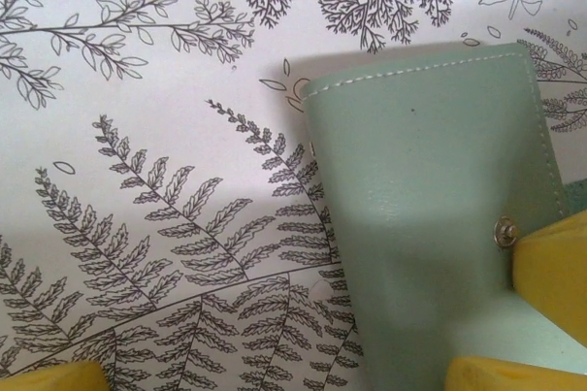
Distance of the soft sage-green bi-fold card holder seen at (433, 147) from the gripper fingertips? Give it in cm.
6.8
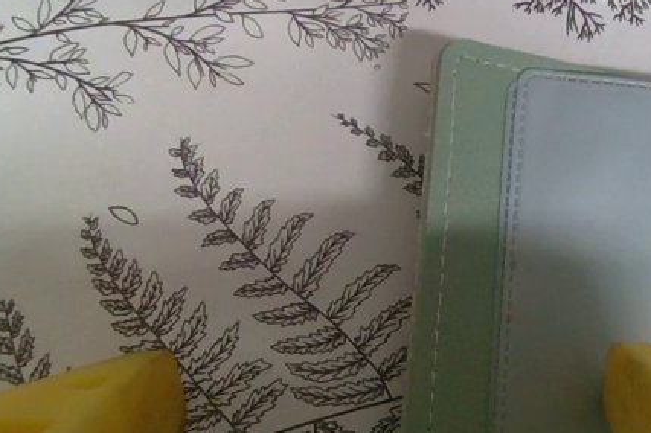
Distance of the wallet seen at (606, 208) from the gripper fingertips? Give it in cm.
4.5
